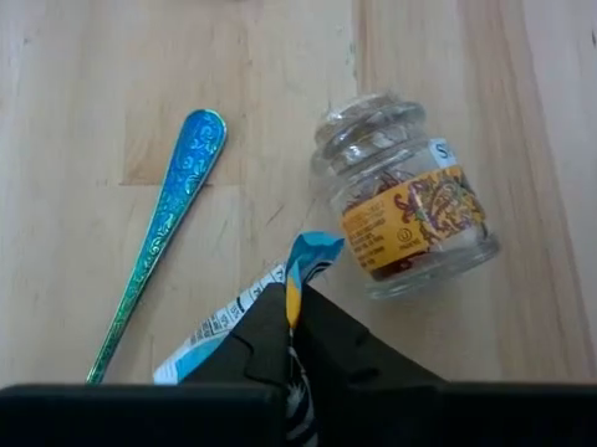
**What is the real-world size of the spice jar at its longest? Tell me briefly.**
Around 2.3 inches long.

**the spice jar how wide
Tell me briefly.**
Something like 1.4 inches.

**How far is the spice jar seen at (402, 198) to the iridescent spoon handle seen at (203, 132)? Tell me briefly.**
About 3.1 inches.

